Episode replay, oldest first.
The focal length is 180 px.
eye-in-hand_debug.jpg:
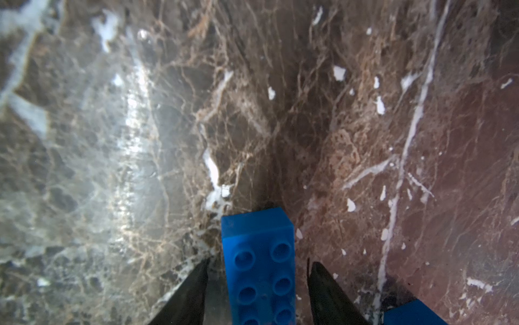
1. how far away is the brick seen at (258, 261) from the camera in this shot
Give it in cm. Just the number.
7.8
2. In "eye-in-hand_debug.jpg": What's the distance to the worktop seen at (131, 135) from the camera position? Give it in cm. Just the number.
7.6
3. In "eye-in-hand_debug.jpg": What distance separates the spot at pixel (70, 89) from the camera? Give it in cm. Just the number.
6.9
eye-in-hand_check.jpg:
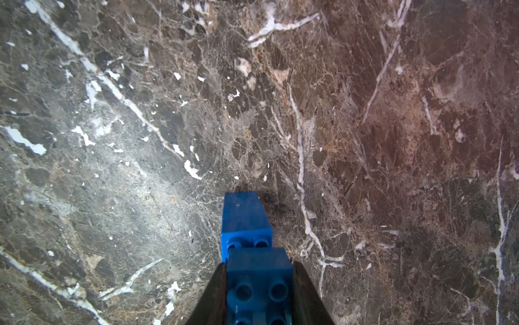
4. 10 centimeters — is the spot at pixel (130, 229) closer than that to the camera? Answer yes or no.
no
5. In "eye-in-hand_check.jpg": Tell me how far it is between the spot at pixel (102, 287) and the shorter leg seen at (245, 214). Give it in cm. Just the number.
17.1
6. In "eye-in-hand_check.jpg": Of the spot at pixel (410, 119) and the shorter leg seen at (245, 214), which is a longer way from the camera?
spot at pixel (410, 119)
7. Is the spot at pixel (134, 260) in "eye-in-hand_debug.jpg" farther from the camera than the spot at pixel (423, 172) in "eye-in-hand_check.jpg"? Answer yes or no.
no
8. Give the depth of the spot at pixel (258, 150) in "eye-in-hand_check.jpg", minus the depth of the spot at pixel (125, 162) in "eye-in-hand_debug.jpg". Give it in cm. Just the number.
10.3
